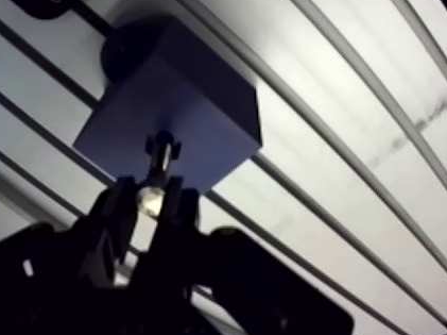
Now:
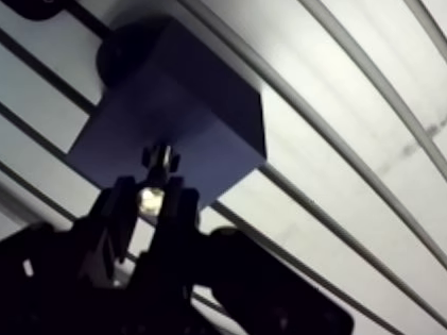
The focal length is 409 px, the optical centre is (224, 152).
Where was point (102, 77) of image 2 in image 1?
[106, 72]
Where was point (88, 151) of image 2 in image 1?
[92, 144]
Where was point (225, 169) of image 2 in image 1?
[223, 159]
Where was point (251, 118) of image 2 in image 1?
[247, 111]
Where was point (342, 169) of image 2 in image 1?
[334, 162]
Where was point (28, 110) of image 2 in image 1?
[33, 105]
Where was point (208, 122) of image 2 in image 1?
[207, 116]
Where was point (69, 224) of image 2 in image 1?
[71, 216]
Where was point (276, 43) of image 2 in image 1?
[271, 41]
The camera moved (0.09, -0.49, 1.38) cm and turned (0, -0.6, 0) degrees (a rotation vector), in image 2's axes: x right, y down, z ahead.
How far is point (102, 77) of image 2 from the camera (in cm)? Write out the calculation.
Match in image 1: (106, 72)
Lens distortion: too large to triangulate
Depth by eye ≈ 23.9 cm
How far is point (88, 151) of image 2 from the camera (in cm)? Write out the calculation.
Match in image 1: (92, 144)
Lens distortion: too large to triangulate
Depth by eye ≈ 19.8 cm
